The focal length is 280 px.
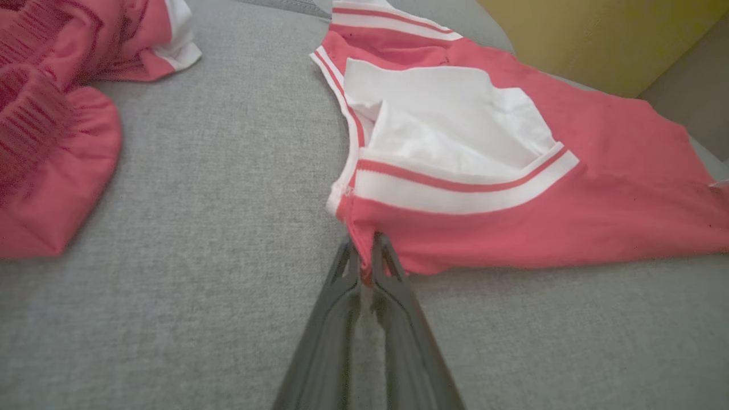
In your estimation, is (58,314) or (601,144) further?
(601,144)

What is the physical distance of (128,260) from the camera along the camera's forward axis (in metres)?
0.10

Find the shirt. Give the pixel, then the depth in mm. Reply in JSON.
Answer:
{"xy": [569, 238], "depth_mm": 147}

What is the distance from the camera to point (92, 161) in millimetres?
102

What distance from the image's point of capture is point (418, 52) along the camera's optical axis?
0.23 meters

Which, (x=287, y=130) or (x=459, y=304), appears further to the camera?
(x=287, y=130)

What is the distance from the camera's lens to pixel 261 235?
0.11m

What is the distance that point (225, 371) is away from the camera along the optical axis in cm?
8.6

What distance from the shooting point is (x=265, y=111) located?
153 mm

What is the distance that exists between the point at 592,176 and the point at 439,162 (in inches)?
5.37

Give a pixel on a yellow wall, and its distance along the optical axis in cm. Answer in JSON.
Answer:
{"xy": [598, 40], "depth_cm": 49.3}

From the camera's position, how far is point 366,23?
0.730 feet

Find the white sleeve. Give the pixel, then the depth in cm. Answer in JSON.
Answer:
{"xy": [449, 124], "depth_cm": 16.0}

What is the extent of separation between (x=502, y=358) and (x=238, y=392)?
3.93 inches

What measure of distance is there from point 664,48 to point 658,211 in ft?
2.03

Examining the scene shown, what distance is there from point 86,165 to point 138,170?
1.7cm

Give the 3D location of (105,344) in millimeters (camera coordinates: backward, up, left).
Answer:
(-81, -39, 79)

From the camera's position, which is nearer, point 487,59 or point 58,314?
point 58,314

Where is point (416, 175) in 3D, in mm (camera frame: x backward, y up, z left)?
(-106, 16, -20)

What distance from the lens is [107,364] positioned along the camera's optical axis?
0.08 meters
